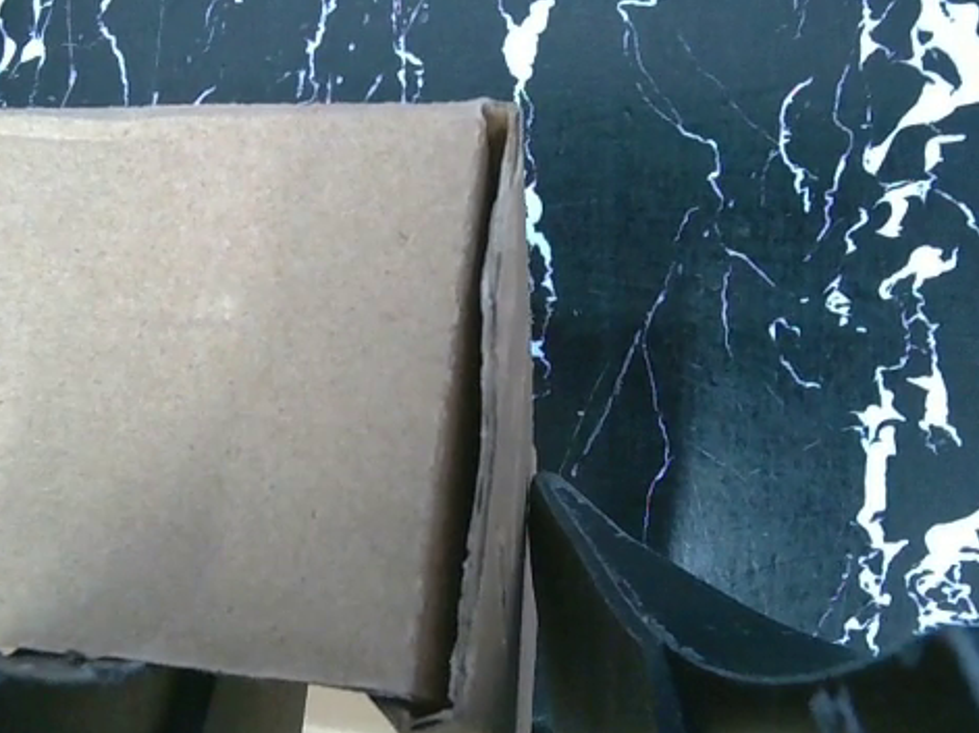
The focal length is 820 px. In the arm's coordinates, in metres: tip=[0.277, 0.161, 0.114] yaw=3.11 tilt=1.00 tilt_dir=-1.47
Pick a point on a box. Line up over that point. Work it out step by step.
Box: at (161, 387)
Spot straight below the gripper: (424, 492)
Offset right in the picture ≈ -0.011 m
Offset up in the picture ≈ 0.012 m
Picture right, in the arm's axes = (cos(yaw), sin(yaw)) = (cos(3.11), sin(3.11)) = (-1.000, 0.032)
Picture up, in the arm's axes = (-sin(yaw), cos(yaw)) = (-0.032, -1.000)
Move = offset right * picture right + offset up * picture up = -0.011 * (-1.000, 0.032) + 0.012 * (-0.032, -1.000) = (0.011, -0.012) m
New position = tip + move = (0.277, 0.161) + (0.011, -0.012) = (0.288, 0.149) m
Length of the move = sqrt(0.011^2 + (-0.012)^2) = 0.016 m
Lined up before moving (within 0.02 m)? 0.016 < 0.02, so yes
